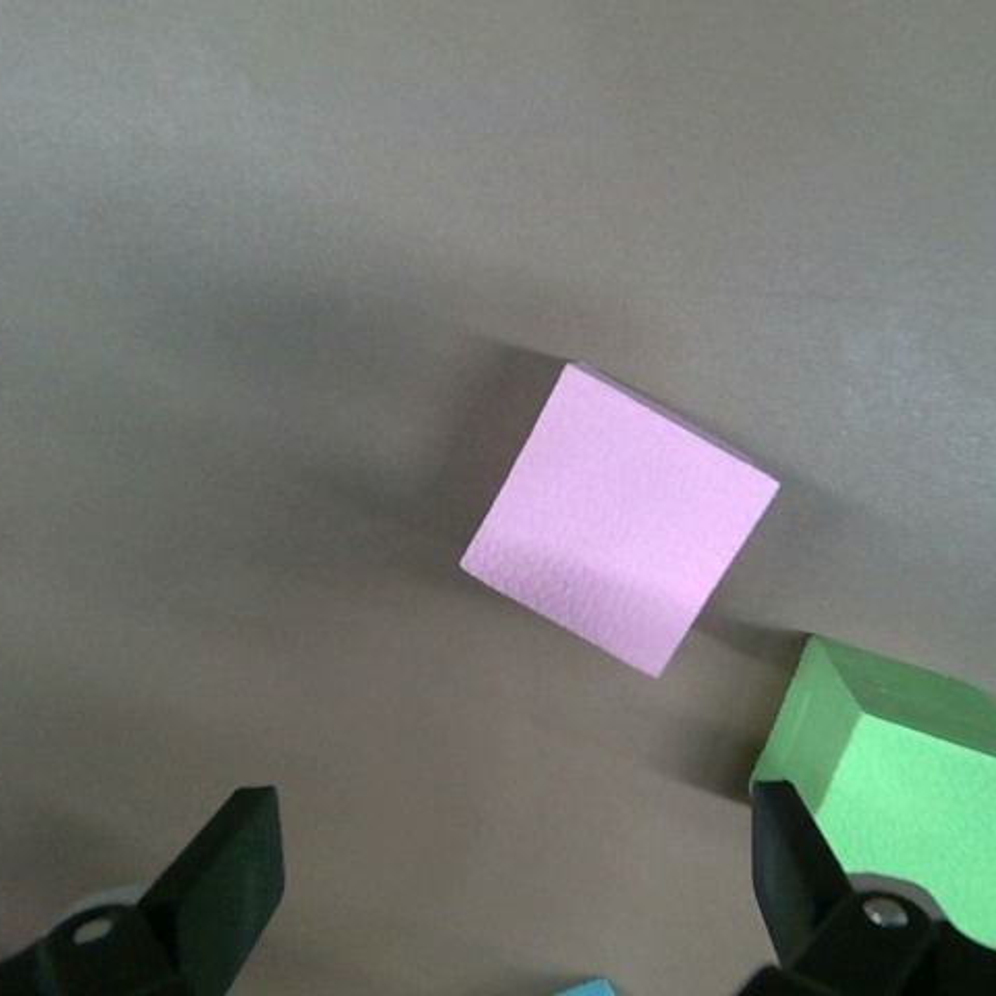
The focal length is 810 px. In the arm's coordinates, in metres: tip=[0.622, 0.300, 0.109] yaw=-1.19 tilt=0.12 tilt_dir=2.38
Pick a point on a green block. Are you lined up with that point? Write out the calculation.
Green block: pixel (928, 789)
Where the gripper would land: (572, 623)
Gap right in the image ~ 0.100 m
Gap up in the image ~ -0.026 m
Image right, in the arm's axes = (cos(yaw), sin(yaw)) = (cos(-1.19), sin(-1.19)) = (0.372, -0.928)
Image up, in the arm's axes = (-sin(yaw), cos(yaw)) = (0.928, 0.372)
Move = gap right * image right + gap up * image up = 0.100 * (0.372, -0.928) + (-0.026) * (0.928, 0.372) = (0.013, -0.102) m
New position = tip + move = (0.622, 0.300) + (0.013, -0.102) = (0.635, 0.198) m
Distance to move = sqrt(0.013**2 + (-0.102)**2) = 0.103 m
Lined up (within 0.02 m)? 0.103 >= 0.02, so no
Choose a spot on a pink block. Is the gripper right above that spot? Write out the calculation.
Pink block: pixel (623, 513)
Where the gripper would land: (572, 623)
Gap right in the image ~ 0.020 m
Gap up in the image ~ 0.049 m
Image right, in the arm's axes = (cos(yaw), sin(yaw)) = (cos(-1.19), sin(-1.19)) = (0.372, -0.928)
Image up, in the arm's axes = (-sin(yaw), cos(yaw)) = (0.928, 0.372)
Move = gap right * image right + gap up * image up = 0.020 * (0.372, -0.928) + 0.049 * (0.928, 0.372) = (0.053, 0.000) m
New position = tip + move = (0.622, 0.300) + (0.053, 0.000) = (0.675, 0.300) m
Distance to move = sqrt(0.053**2 + 0.000**2) = 0.053 m
Lined up (within 0.02 m)? 0.053 >= 0.02, so no
